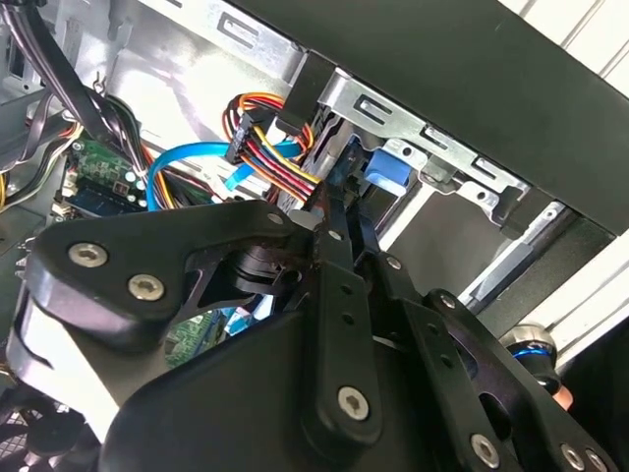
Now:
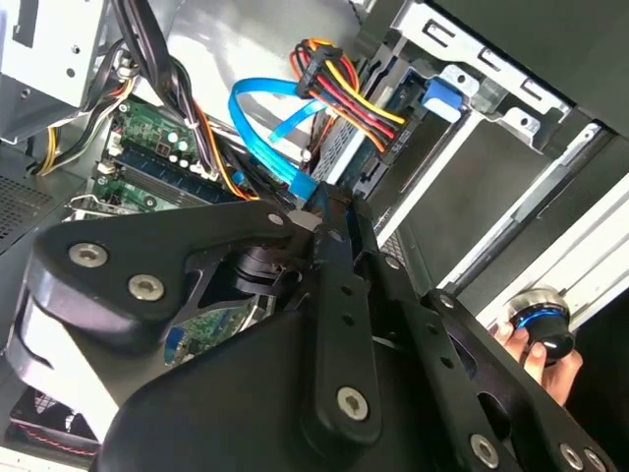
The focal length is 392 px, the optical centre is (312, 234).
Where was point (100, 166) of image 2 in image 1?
[55, 206]
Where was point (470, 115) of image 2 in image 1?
[421, 186]
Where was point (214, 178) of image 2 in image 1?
hidden
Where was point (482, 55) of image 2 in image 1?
[424, 132]
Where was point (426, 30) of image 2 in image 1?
[358, 106]
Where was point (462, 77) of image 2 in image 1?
[407, 149]
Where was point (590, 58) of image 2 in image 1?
[546, 138]
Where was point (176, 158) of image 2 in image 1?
[134, 198]
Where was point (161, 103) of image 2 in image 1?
hidden
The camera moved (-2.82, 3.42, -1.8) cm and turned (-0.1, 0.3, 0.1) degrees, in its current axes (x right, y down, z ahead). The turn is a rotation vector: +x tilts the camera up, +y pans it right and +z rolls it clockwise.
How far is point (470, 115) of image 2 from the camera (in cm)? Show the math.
Match in image 1: (421, 186)
Lens distortion: small
Without the rotation = (421, 186) rotated by (0.1, -0.3, -0.1) degrees = (419, 185)
Disparity in y = 185 - 115 = 70 px
Pixels from centre = 185 - 234 = -49 px
Depth = (focal length · move down - pixels from centre · move ahead) / disparity = (392 · 3.42 - (-49) · (-1.8)) / 70 = (1340.64 - 88.2) / 70 = 1252.44 / 70 = 17.9 cm
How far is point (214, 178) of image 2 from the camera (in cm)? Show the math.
Match in image 1: hidden, so can't triangulate
Depth ≈ 31.8 cm
